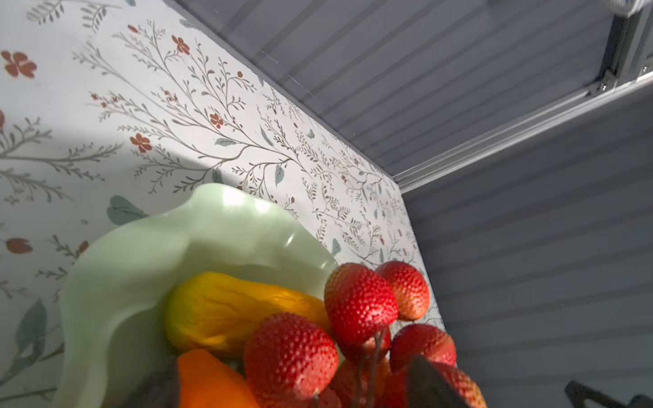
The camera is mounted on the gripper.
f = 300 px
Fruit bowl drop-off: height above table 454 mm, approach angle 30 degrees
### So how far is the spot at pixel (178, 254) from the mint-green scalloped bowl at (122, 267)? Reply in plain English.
The distance separating the spot at pixel (178, 254) and the mint-green scalloped bowl at (122, 267) is roughly 1.4 inches.

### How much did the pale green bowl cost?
The photo can't tell me what the bowl cost.

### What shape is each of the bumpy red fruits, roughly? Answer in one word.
Round

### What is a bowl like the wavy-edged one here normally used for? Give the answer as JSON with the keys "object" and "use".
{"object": "bowl", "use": "holding or serving food"}

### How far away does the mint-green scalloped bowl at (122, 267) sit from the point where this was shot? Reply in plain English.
Relative to the camera, the mint-green scalloped bowl at (122, 267) sits at a depth of 4.7 inches.

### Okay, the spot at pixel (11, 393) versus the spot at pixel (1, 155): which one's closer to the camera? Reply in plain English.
Between the spot at pixel (1, 155) and the spot at pixel (11, 393), the nearer to the camera turns out to be the spot at pixel (11, 393).

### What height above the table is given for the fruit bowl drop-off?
The height given for the fruit bowl drop-off is 454 mm above the table.

